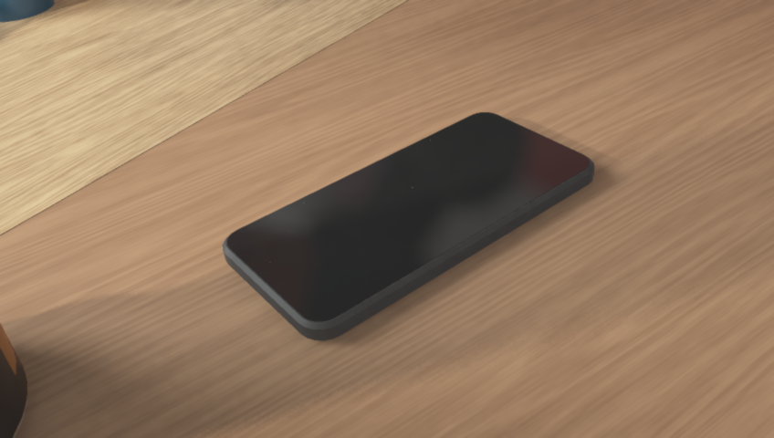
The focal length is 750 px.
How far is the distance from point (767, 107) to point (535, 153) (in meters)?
0.12

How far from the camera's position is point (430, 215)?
282mm

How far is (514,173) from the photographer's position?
30.1 centimetres

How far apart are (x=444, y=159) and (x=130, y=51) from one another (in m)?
0.24

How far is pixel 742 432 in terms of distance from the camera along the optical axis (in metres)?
0.20

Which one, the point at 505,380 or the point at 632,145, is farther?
the point at 632,145

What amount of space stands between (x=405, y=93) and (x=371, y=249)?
136 millimetres

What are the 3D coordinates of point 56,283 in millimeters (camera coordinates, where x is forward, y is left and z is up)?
(281, 123, -24)

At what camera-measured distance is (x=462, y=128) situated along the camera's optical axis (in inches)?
13.10

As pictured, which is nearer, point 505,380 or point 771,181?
point 505,380

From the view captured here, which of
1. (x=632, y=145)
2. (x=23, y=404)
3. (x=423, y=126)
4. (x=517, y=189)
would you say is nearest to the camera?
(x=23, y=404)

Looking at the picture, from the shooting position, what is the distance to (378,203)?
11.47 inches

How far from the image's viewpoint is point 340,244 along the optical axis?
0.895ft

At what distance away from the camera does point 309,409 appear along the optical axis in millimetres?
224

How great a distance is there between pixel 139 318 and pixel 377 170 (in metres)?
0.11

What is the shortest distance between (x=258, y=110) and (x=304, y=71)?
46mm

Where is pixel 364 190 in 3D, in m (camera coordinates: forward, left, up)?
(0.300, 0.009, 0.011)

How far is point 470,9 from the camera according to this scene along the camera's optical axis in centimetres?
46.4

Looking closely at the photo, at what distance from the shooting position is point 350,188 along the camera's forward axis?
301 mm

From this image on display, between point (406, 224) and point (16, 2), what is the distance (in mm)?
372

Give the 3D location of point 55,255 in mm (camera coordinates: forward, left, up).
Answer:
(295, 130, -14)

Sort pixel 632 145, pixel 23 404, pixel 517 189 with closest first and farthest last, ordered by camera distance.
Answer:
pixel 23 404 → pixel 517 189 → pixel 632 145

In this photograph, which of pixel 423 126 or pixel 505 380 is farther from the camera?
pixel 423 126
